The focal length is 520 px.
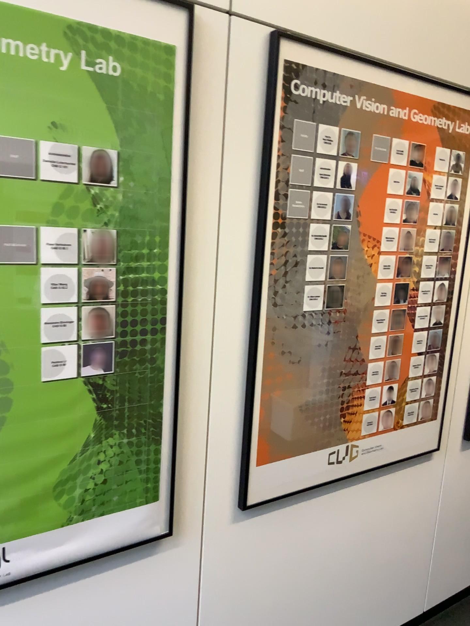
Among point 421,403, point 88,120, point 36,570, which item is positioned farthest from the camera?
point 421,403

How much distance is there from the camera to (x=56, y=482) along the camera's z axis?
1.18 metres

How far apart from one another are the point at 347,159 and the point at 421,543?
5.20ft

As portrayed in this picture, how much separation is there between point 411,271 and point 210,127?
0.87 m

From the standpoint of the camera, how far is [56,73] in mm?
1029

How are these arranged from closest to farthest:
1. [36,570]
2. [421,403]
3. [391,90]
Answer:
[36,570], [391,90], [421,403]

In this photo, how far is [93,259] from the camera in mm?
1136

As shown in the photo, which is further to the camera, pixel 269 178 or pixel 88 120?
pixel 269 178

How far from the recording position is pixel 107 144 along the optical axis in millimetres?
1110

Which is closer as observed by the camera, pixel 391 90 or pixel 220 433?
pixel 220 433

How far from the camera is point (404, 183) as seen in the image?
5.41 ft

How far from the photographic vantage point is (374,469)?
1.84 m

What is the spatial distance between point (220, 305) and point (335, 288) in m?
0.39

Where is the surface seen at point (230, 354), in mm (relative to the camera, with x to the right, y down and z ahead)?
(-11, 132, 1414)

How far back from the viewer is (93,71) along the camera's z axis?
3.50 ft

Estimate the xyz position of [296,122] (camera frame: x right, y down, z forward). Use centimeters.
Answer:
(16, -49, 138)

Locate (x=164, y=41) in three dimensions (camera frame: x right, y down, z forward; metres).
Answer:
(-0.15, -0.58, 1.14)

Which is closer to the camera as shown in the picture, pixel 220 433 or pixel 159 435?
pixel 159 435

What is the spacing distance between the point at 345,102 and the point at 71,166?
0.79 meters

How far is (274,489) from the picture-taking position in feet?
5.16

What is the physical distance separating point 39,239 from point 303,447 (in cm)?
100

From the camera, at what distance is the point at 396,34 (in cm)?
155

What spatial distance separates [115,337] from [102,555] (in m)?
0.56
